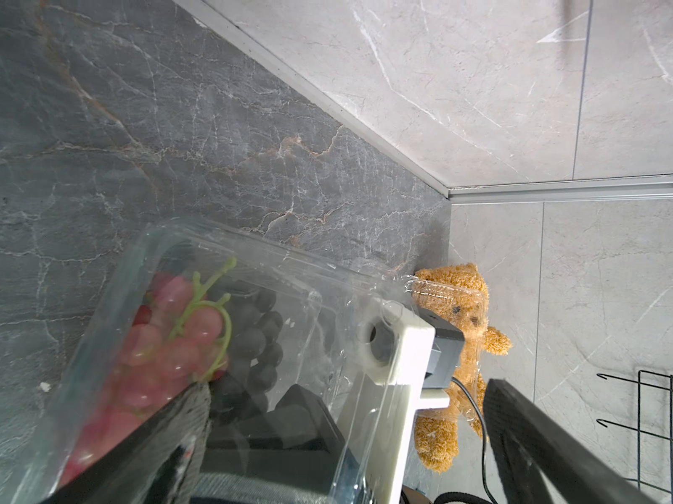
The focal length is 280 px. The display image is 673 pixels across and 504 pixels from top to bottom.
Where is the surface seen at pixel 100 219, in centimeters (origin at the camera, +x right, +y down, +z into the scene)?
(-13.3, -1.8, 16.6)

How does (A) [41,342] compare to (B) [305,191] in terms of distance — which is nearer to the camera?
(A) [41,342]

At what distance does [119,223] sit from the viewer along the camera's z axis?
173mm

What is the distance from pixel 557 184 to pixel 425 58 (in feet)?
1.516

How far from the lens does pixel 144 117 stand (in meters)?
0.177

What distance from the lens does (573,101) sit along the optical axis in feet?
0.930

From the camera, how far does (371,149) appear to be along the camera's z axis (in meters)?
0.370

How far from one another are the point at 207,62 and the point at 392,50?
0.505 feet

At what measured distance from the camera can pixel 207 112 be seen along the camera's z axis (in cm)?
20.6

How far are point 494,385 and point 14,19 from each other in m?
0.252

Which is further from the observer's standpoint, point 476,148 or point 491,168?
point 491,168

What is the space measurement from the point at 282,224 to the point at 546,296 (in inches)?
22.88

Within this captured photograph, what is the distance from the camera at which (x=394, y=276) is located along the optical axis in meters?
0.439

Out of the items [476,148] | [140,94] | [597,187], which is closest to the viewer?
[140,94]

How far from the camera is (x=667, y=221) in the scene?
0.462 metres

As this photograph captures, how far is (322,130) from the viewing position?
0.298m

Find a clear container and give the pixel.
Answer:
[252,253]

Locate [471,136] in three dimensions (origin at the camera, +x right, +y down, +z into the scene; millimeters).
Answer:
(192, -154, 387)
